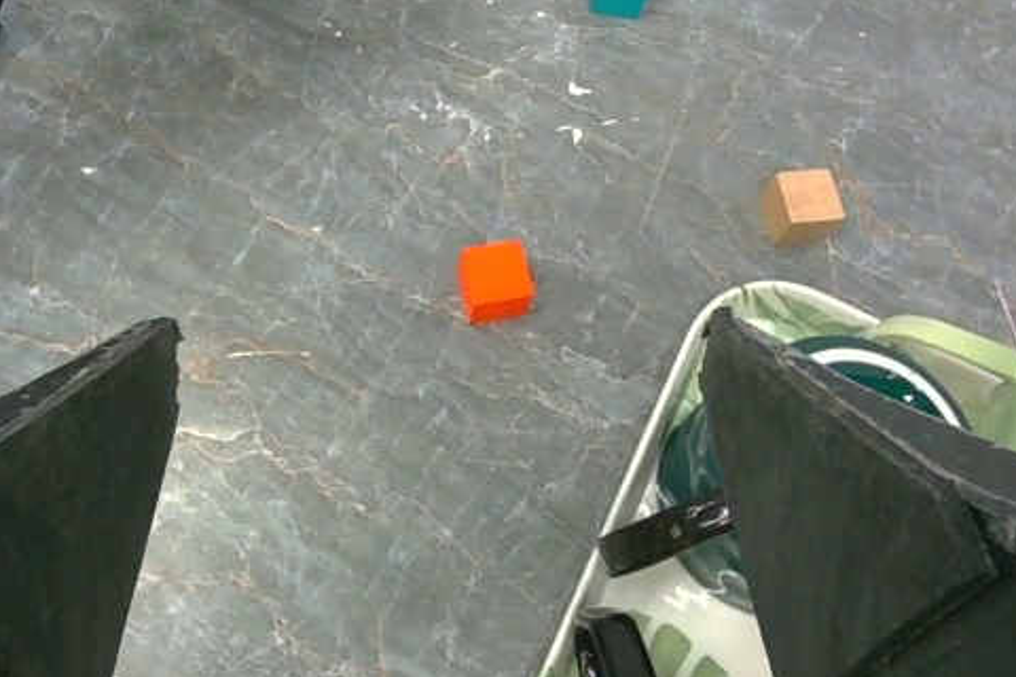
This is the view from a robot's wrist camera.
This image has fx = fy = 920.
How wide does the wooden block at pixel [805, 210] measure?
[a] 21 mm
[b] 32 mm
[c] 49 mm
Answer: b
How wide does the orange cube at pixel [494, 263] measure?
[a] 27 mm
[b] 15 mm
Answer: a
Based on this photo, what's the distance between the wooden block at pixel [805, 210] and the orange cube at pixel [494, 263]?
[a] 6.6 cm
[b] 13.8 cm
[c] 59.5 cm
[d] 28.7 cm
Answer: b
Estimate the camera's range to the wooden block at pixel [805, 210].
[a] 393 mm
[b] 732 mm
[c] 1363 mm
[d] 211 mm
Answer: a
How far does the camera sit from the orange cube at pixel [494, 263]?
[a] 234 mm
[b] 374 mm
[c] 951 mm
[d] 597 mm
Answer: b
